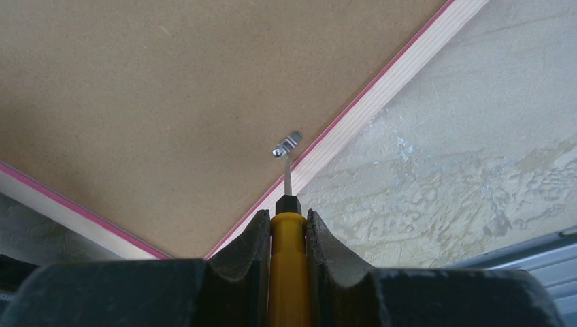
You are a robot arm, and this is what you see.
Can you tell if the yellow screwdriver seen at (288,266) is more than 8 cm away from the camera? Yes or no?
yes
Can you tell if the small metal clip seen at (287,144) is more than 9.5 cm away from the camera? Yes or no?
yes
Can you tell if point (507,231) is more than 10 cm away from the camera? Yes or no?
yes
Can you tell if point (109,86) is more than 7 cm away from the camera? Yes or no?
yes
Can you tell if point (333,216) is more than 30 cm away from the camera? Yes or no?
no
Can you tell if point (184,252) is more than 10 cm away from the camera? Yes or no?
yes
